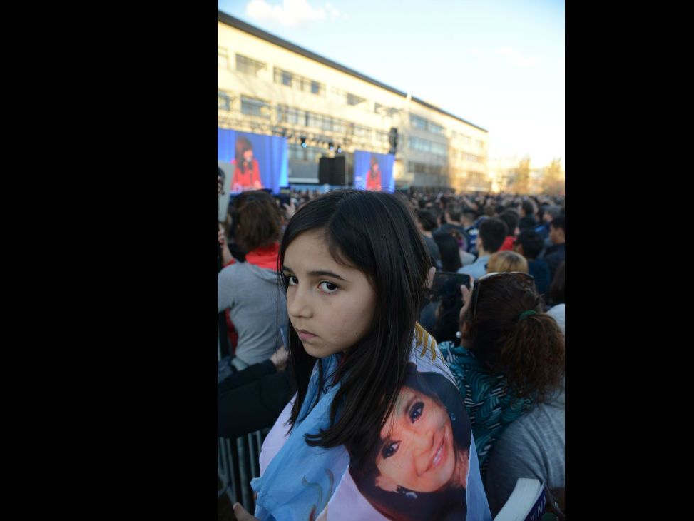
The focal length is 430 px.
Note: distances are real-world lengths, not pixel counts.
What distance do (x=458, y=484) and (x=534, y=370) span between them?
0.58 m

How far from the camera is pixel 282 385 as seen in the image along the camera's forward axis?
1.38 m

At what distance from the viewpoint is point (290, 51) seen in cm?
2705

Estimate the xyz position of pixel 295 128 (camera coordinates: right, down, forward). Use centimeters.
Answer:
(-331, -857, 2854)

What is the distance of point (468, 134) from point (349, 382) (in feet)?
131

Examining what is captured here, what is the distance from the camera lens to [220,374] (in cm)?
234

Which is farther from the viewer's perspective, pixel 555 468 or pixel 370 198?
pixel 555 468

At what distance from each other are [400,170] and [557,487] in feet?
120

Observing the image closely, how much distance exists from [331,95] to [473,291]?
31.6m

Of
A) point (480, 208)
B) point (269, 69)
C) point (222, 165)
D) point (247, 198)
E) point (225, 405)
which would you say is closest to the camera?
point (225, 405)

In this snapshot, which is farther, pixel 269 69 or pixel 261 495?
pixel 269 69

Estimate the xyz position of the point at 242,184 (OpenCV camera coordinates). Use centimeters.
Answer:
(-260, -191, 1117)

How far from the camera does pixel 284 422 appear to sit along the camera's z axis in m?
0.99

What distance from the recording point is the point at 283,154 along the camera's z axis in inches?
480

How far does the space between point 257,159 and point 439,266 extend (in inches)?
362

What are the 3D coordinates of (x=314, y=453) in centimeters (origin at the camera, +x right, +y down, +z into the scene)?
(-6, 35, 78)

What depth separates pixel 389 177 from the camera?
19.2 metres

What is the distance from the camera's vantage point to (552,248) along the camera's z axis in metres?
4.16

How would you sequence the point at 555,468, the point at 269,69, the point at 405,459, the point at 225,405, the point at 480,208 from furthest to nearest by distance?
the point at 269,69
the point at 480,208
the point at 225,405
the point at 555,468
the point at 405,459

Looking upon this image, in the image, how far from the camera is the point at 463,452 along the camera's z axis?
2.39 feet

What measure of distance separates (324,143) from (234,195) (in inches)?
746

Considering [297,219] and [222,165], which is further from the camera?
[222,165]

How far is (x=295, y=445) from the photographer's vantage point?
0.80 metres
